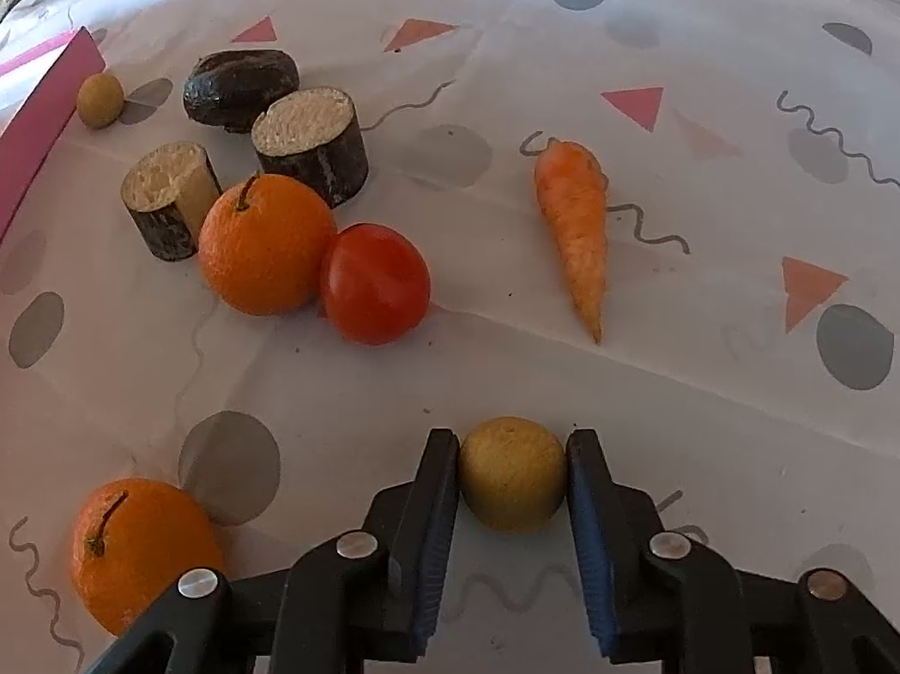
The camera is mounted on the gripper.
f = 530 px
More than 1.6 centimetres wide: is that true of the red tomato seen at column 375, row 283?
Yes

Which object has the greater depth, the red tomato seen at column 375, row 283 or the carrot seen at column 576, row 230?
carrot

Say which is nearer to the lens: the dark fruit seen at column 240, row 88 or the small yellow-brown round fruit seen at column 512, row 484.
small yellow-brown round fruit

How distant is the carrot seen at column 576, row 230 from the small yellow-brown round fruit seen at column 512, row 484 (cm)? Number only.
7.3

